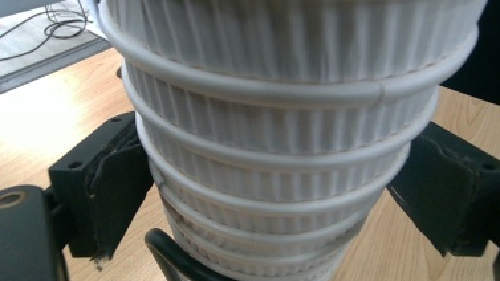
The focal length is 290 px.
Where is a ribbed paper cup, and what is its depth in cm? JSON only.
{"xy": [342, 27], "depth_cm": 3.4}
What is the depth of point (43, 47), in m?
1.628
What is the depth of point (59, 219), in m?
0.066
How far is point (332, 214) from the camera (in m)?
0.061
